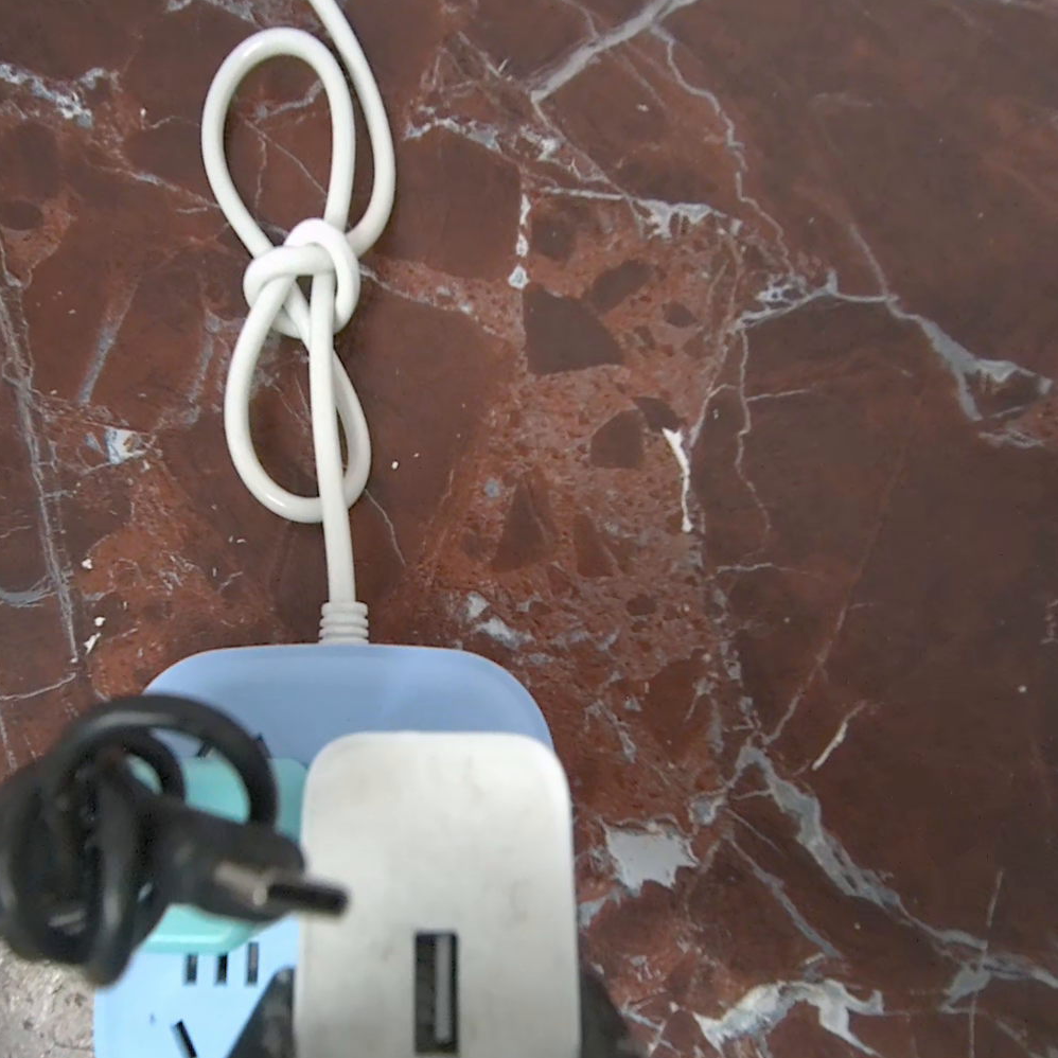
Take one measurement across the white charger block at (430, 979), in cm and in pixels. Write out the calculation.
Physical span ≈ 3.1 cm
Edges: (298, 979), (578, 979)
Span in the image = 578 − 298 = 280 px
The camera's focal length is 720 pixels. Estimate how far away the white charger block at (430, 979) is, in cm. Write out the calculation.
Depth = focal length × physical span ÷ span in the image = 720 × 3.1 ÷ 280 = 8.0 cm
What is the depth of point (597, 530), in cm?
18.9
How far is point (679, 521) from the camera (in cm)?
18.9
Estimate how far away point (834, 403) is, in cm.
19.2
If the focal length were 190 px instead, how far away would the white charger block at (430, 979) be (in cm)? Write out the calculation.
Depth = focal length × physical span ÷ span in the image = 190 × 3.1 ÷ 280 = 2.1 cm
